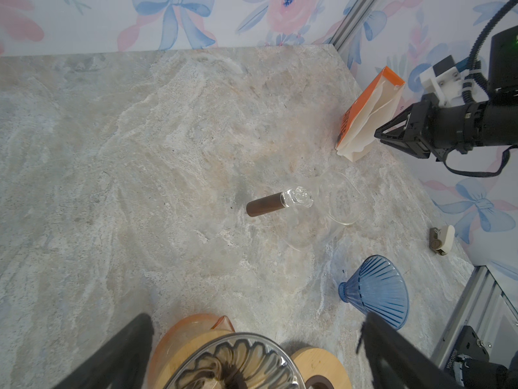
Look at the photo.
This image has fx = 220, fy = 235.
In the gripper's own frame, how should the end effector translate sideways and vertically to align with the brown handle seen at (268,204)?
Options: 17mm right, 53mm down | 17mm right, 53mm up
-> 17mm right, 53mm down
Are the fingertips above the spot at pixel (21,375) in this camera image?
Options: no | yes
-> yes
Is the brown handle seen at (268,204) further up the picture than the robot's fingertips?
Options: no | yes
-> yes
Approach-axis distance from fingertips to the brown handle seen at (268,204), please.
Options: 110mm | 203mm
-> 203mm
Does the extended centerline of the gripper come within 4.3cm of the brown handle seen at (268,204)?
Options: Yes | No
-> No
